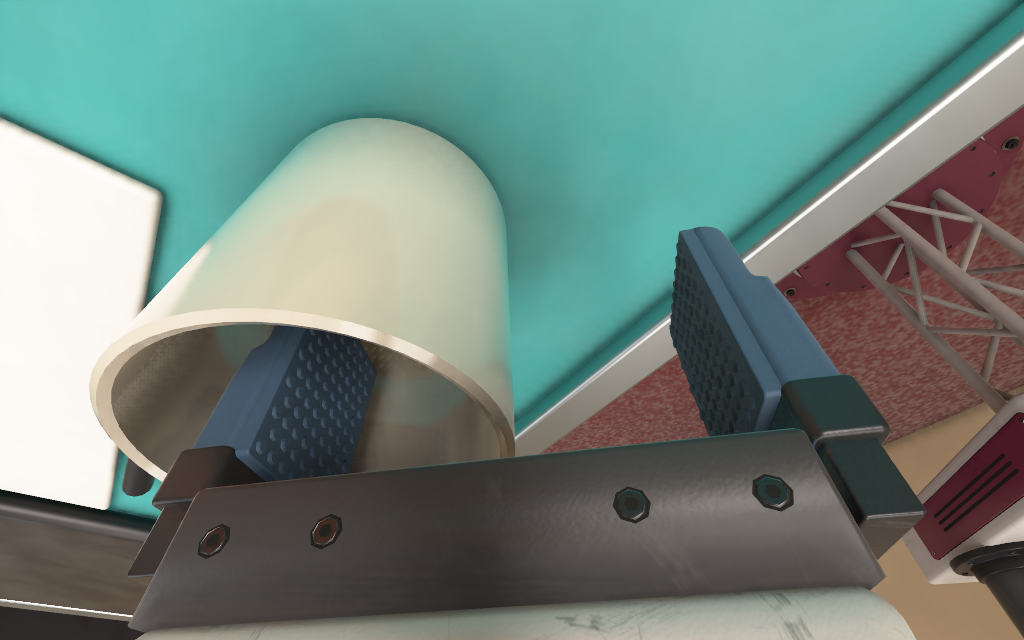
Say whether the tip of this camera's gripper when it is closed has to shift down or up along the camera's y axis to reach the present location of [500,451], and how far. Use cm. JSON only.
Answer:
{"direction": "down", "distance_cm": 3.3}

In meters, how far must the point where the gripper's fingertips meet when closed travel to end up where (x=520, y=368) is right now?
0.100

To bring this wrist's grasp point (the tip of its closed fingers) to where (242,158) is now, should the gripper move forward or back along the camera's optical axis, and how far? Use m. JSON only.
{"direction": "forward", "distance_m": 0.020}

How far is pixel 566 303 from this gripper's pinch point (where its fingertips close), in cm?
7.1

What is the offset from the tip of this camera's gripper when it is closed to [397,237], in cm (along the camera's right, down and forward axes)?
(-2.3, -1.5, -3.6)

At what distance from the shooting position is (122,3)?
0.121 metres

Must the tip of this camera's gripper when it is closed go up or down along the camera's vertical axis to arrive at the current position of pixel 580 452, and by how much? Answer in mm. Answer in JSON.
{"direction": "down", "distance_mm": 23}

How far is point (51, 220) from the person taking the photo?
0.160m

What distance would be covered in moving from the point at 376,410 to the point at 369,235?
0.274 feet

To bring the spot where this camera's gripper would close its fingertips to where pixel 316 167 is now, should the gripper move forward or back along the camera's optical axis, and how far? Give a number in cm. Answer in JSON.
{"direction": "back", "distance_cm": 2.0}

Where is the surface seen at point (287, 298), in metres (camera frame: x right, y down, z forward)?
(-0.037, -0.004, 0.074)

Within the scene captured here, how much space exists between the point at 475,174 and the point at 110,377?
104 millimetres

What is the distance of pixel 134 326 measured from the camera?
75 millimetres

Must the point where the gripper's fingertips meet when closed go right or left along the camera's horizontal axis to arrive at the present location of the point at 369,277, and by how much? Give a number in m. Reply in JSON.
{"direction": "left", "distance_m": 0.025}

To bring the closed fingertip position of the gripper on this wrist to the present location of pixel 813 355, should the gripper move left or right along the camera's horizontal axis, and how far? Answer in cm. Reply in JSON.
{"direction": "right", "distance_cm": 5.4}

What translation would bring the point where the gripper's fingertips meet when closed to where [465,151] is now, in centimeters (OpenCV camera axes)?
(-1.4, -5.4, 1.9)

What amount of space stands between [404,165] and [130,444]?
0.296 feet

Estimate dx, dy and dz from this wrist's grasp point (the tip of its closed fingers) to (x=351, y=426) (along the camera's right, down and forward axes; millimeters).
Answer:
(-44, 33, -4)

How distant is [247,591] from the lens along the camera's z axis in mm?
60

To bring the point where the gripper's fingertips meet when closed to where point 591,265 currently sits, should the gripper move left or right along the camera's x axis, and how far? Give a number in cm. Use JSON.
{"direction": "right", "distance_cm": 3.4}
